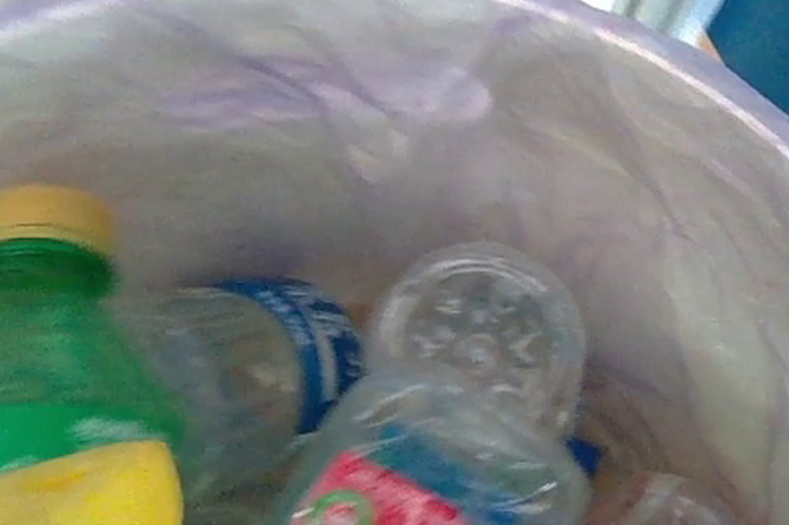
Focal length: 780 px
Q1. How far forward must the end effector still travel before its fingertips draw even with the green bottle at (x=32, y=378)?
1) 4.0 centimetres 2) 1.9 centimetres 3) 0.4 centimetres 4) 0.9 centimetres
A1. 1) 4.0 centimetres

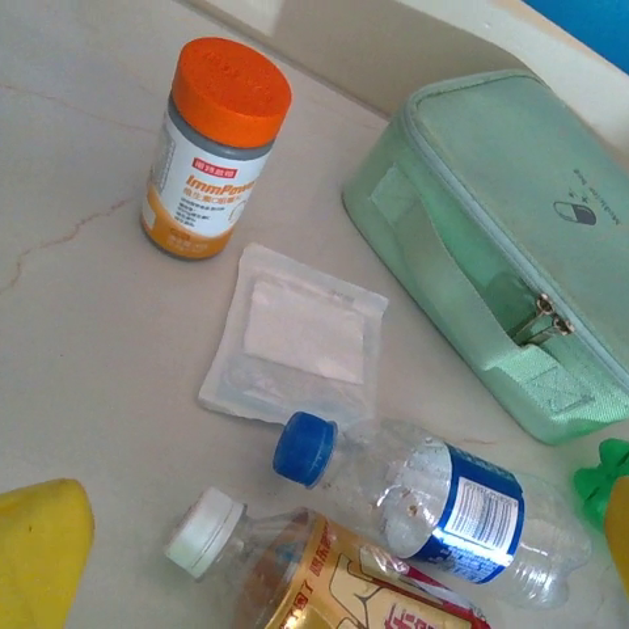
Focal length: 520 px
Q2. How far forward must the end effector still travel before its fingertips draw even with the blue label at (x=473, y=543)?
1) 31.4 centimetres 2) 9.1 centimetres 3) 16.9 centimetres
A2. 2) 9.1 centimetres

